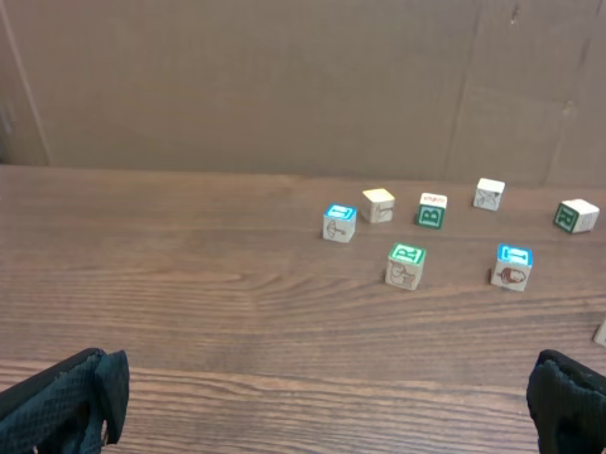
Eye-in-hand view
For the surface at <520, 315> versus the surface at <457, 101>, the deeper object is the surface at <457, 101>.
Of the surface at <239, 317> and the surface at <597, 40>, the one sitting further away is the surface at <597, 40>.
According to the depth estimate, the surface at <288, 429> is 10 inches from the camera.
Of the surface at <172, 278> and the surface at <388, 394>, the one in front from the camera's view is the surface at <388, 394>.
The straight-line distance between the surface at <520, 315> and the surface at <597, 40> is 16 inches.
